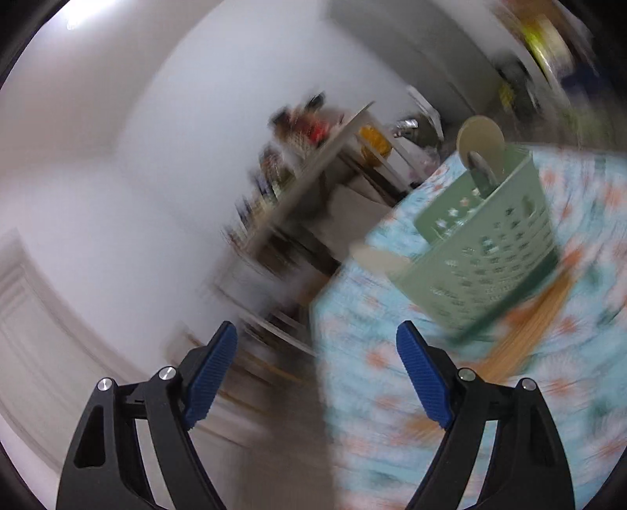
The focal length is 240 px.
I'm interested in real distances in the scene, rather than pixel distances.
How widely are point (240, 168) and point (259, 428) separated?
211.9 cm

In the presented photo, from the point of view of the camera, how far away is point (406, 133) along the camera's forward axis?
5.411 feet

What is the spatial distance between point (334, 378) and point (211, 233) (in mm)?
2316

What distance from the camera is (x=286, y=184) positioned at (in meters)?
1.247

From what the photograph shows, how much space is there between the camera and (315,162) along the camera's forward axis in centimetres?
88.6

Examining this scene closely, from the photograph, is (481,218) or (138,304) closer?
(481,218)

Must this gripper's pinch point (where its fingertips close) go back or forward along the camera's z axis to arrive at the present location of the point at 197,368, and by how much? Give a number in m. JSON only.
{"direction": "back", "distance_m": 0.057}

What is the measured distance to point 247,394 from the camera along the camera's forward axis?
141.0 centimetres

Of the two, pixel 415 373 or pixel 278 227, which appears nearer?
pixel 415 373

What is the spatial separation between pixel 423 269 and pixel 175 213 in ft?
8.642

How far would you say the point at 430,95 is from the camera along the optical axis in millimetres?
1535

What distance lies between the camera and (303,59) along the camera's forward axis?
159.9cm

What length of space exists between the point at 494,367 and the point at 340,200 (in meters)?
1.391

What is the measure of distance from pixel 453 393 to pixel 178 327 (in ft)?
5.572

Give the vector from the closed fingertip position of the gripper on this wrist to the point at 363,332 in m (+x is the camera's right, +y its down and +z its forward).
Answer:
(0.084, 0.080, 0.257)

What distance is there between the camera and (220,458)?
109.4 cm

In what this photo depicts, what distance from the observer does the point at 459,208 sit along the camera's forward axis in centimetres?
21.8

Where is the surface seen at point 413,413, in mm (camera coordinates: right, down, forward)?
(114, 172, 221)

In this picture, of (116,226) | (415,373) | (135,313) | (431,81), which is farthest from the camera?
(116,226)

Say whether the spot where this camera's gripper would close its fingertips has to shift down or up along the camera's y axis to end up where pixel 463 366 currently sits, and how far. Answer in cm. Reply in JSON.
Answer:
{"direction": "down", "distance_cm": 7.9}

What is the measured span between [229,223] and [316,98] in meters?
1.446

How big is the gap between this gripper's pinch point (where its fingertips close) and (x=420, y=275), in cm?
11.8

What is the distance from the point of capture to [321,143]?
1.245 metres

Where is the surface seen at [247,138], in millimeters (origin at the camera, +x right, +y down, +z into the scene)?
(-609, -1147, 1938)

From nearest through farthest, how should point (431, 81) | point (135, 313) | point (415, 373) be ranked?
point (415, 373), point (135, 313), point (431, 81)

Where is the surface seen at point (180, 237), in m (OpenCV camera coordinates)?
(-1.293, -0.261, 2.073)
